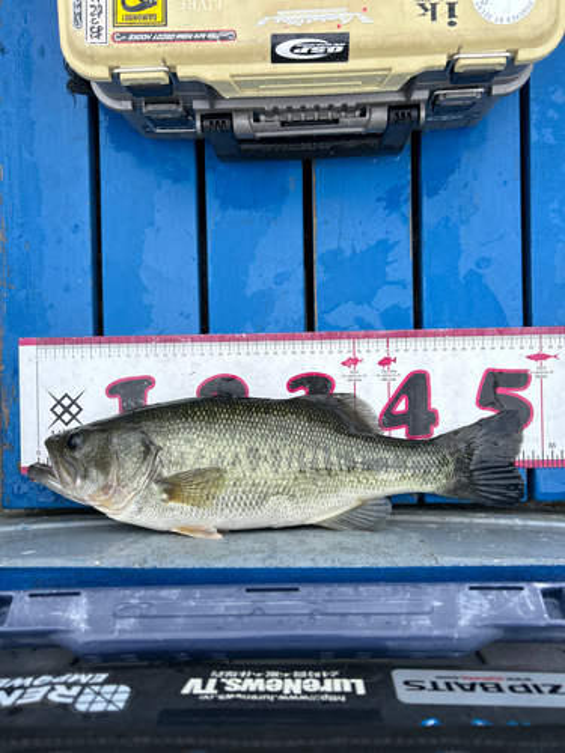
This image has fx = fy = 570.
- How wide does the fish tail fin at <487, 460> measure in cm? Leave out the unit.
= 9.0
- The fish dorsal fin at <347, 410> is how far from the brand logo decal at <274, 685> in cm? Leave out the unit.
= 27.5
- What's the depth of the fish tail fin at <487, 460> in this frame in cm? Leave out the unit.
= 60.3
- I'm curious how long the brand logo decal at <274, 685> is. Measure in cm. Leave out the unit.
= 14.6
